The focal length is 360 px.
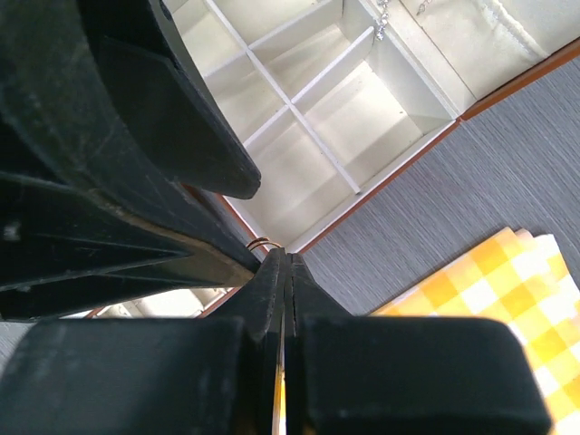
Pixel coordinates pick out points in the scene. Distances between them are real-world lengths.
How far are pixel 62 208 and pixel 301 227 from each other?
0.24 meters

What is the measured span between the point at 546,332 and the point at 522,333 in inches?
0.87

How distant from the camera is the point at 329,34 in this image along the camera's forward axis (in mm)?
301

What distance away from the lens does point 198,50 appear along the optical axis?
0.30 meters

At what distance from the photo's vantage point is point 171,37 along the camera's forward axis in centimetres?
10.9

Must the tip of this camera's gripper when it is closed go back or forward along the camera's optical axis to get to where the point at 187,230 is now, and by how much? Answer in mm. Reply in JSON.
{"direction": "back", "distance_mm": 57}

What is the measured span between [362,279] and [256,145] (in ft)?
0.49

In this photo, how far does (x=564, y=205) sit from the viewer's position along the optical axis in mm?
316

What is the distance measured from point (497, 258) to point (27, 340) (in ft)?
1.13

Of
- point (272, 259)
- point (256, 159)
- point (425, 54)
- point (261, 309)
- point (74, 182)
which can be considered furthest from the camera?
point (256, 159)

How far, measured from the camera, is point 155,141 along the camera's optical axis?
0.426ft

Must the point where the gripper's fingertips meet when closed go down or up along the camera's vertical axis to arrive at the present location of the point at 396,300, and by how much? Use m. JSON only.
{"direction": "down", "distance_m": 0.056}

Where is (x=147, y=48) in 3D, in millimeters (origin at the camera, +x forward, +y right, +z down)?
(102, -42, -49)

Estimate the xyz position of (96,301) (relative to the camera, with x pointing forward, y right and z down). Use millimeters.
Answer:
(110, -61, 26)

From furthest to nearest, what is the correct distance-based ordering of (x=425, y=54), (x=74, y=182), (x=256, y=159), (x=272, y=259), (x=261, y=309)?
(x=256, y=159), (x=425, y=54), (x=272, y=259), (x=261, y=309), (x=74, y=182)

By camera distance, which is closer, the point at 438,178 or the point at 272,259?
the point at 272,259

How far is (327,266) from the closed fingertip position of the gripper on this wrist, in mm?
174

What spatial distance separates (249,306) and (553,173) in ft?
1.12

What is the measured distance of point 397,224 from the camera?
1.036ft

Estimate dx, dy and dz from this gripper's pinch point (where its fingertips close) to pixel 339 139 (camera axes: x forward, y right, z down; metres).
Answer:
(0.158, 0.044, -0.085)

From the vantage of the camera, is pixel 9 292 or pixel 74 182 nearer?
pixel 74 182

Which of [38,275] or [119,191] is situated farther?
[38,275]

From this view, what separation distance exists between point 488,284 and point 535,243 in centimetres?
5.3

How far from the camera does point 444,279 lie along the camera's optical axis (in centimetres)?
31.1

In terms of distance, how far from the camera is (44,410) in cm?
2.9

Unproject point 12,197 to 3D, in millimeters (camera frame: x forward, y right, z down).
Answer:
(78, -62, -4)

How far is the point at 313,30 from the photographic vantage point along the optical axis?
28.3cm
